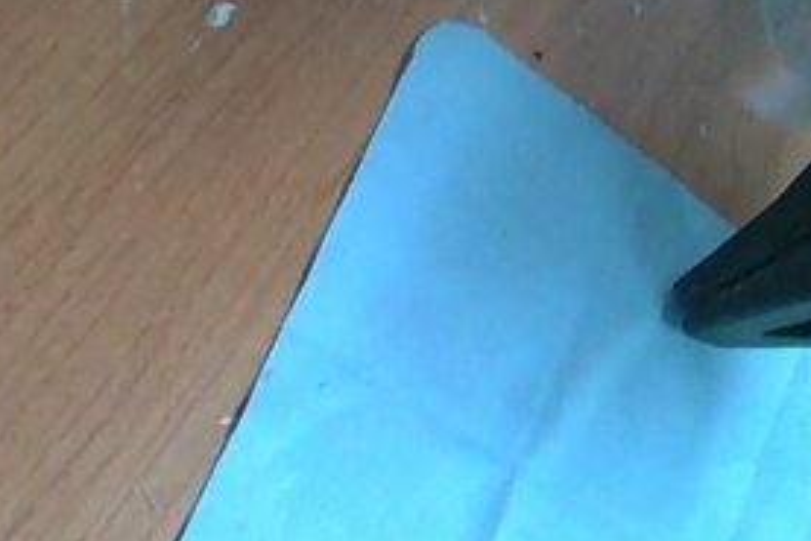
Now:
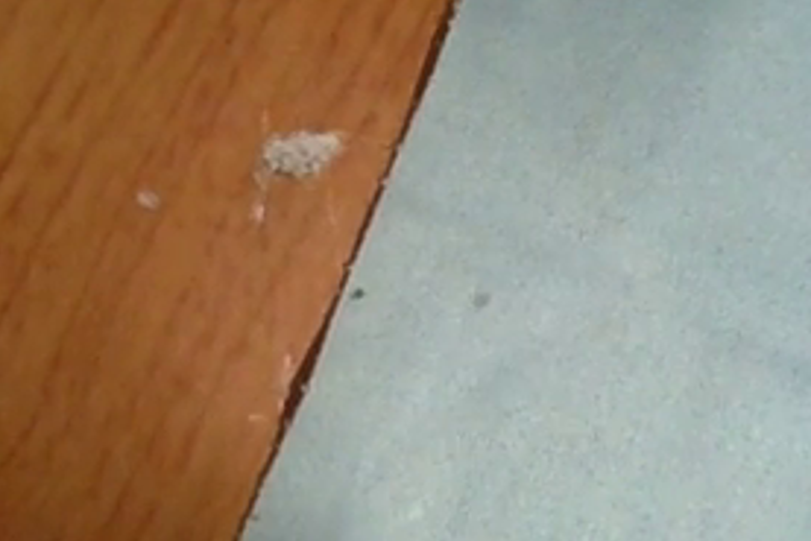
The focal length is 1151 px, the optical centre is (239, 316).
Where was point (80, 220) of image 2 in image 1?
out of view
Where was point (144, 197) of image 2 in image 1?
out of view
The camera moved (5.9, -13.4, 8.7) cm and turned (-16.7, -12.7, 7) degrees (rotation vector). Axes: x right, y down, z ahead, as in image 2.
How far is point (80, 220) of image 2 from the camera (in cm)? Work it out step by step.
Match in image 1: out of view, so can't triangulate
Estimated depth ~ 9.1 cm
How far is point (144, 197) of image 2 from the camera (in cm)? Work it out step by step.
Match in image 1: out of view, so can't triangulate
Estimated depth ~ 9.2 cm
